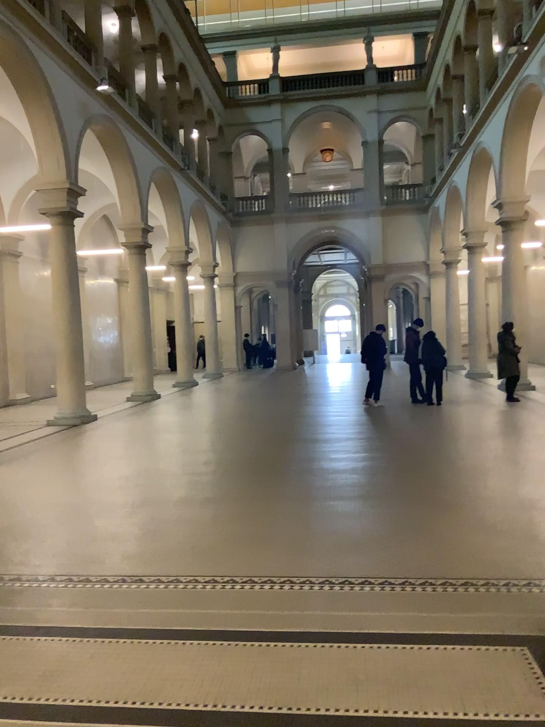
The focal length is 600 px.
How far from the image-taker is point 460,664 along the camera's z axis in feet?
9.21

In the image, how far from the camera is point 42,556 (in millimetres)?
4277

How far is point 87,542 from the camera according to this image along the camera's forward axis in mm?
4512

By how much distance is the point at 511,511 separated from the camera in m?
4.76

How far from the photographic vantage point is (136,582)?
387cm

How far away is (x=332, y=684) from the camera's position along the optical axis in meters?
2.67

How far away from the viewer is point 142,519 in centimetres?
496

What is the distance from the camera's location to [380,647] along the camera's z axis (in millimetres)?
2998

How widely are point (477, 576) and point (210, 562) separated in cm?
175

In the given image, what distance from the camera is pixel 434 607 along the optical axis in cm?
338

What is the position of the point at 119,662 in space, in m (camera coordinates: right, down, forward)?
(-0.75, 1.50, 2.95)

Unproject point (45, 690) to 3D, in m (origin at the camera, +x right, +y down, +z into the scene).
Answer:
(-1.02, 1.51, 2.72)

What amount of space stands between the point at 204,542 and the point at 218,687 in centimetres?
185

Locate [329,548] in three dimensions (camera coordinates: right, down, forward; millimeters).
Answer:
(417, 1384, 4328)
